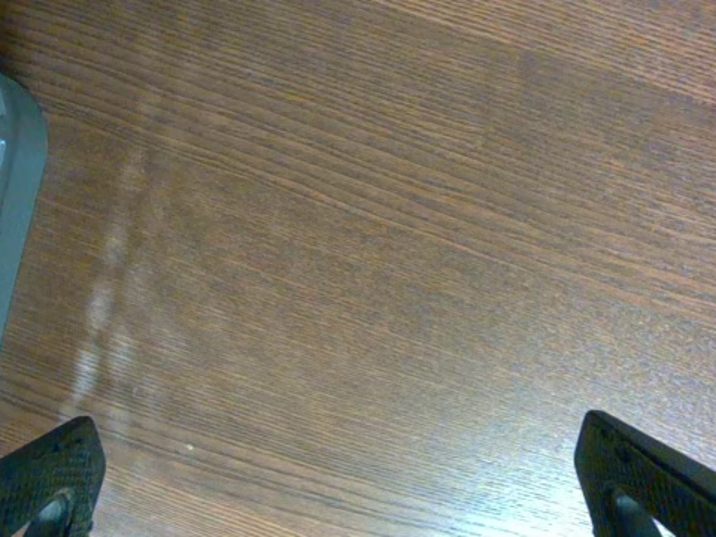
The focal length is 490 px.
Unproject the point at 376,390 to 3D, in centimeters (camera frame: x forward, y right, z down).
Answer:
(26.2, 1.0, 6.6)

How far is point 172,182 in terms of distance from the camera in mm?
260

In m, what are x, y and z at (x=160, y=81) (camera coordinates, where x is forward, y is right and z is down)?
(0.258, -0.107, -0.101)

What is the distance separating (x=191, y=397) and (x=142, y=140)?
14.4 centimetres

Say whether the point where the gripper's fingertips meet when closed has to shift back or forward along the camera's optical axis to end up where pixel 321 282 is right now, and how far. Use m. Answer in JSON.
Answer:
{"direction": "forward", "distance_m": 0.165}

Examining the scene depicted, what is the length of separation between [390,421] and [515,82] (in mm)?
190

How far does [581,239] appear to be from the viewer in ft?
0.832

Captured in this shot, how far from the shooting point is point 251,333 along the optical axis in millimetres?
263

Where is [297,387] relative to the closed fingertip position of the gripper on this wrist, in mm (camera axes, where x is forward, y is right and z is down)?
(169, -29, 31)

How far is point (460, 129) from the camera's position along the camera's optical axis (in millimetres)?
253

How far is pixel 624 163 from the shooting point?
25.0cm

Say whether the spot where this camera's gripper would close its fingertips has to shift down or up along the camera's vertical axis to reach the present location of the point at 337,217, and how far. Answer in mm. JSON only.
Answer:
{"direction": "up", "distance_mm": 61}

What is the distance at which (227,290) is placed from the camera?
0.862 feet

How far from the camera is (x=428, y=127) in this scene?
25.4cm

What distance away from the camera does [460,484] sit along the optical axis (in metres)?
0.263

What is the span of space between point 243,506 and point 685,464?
0.251 meters

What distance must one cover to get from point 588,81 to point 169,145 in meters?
0.222

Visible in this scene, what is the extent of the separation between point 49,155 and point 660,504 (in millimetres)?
304

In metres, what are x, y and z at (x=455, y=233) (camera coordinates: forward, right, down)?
(0.256, 0.051, -0.018)

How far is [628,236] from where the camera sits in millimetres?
252

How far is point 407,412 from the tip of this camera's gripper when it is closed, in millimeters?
176

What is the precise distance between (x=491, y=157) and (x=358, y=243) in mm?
82
